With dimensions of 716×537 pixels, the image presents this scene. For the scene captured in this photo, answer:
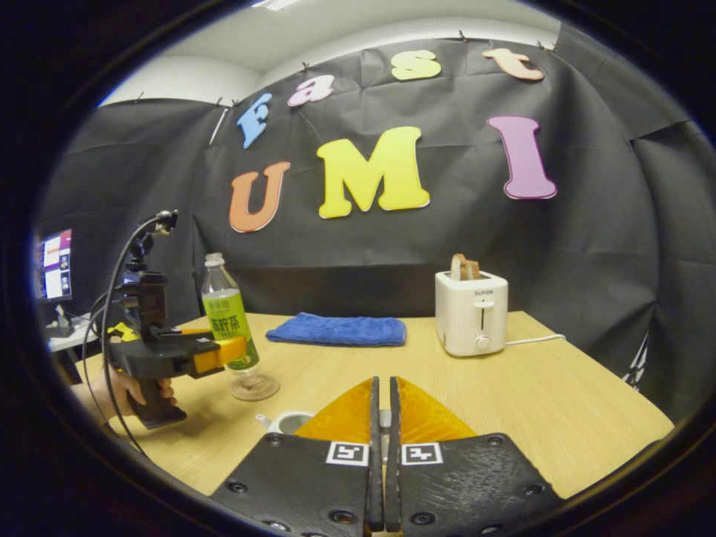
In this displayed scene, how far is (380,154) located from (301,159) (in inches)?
13.18

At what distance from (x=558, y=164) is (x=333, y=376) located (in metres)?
0.860

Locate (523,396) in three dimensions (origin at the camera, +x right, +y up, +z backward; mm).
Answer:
(247, -227, -250)

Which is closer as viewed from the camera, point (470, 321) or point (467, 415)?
point (467, 415)

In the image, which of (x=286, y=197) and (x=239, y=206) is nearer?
(x=286, y=197)

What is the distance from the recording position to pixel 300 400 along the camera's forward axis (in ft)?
1.081

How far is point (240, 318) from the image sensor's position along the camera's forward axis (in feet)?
1.113

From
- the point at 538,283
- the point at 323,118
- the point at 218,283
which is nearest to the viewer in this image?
the point at 218,283

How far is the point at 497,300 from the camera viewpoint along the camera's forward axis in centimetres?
39.7

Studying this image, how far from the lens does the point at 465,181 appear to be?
1.981ft

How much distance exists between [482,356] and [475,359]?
0.063 ft

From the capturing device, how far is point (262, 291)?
93.2cm

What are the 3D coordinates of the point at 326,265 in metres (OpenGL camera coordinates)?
(-0.109, 0.010, -0.808)

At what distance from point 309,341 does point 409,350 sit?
0.259m

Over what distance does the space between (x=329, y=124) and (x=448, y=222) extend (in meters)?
0.655

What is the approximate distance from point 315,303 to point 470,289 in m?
0.573

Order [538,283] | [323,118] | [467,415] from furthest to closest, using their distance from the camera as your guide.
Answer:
[323,118]
[538,283]
[467,415]

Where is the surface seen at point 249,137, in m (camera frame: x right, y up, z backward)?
(-0.609, 0.784, -0.992)

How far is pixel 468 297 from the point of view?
0.413 m

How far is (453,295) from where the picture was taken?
1.436ft

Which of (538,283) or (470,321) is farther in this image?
(538,283)

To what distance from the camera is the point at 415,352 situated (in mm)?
494

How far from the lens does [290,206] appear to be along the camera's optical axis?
863 millimetres
